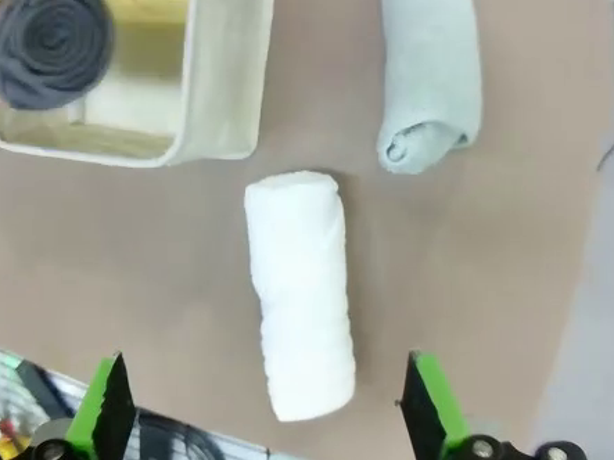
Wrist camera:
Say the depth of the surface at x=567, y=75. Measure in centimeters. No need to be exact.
40 cm
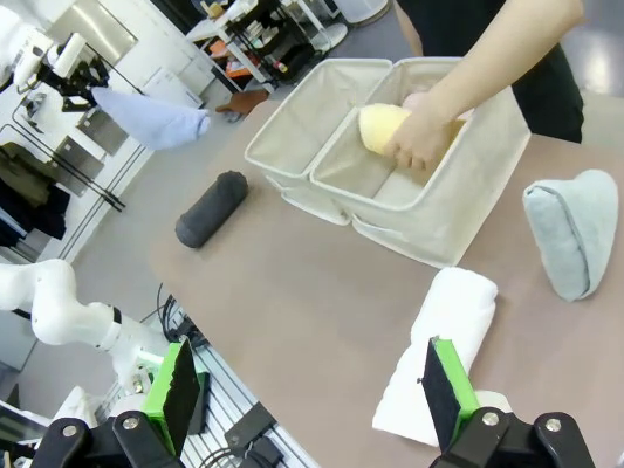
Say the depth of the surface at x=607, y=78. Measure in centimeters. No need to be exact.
155 cm
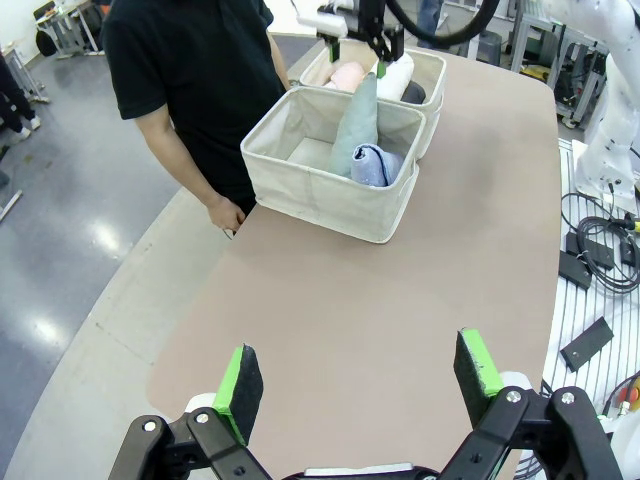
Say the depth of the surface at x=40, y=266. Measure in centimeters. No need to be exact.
178 cm
